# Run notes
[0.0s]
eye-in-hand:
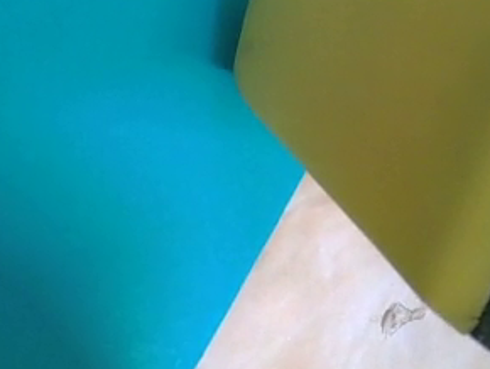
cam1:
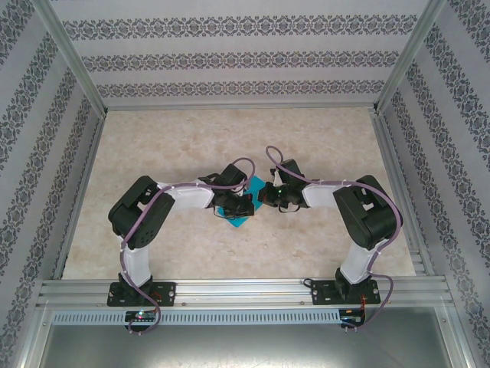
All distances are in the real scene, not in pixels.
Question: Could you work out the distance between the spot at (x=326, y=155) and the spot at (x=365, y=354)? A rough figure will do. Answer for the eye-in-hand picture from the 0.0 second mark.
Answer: 7 cm

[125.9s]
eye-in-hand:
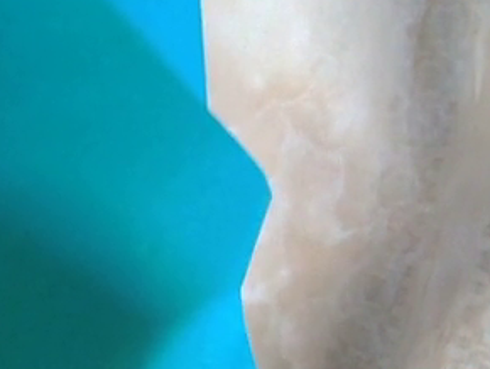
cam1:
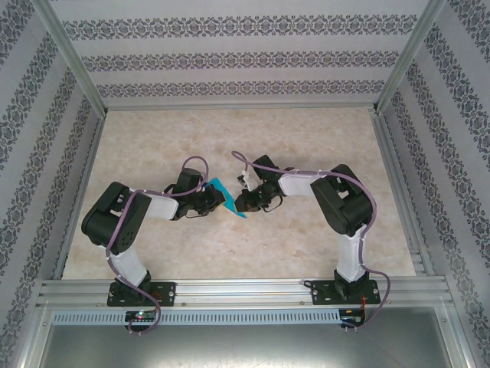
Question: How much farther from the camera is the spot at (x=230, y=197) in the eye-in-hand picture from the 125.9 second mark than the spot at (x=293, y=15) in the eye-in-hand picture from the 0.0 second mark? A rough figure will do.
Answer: 3 cm

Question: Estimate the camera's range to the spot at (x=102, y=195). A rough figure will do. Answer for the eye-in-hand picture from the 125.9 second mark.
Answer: 8 cm

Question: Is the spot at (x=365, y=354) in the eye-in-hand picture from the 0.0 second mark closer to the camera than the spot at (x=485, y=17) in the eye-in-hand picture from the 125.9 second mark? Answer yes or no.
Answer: Yes

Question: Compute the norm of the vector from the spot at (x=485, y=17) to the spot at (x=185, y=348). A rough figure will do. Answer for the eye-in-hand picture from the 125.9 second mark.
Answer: 14 cm

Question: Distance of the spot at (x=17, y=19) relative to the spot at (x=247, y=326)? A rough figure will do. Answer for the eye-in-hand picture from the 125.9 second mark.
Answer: 7 cm

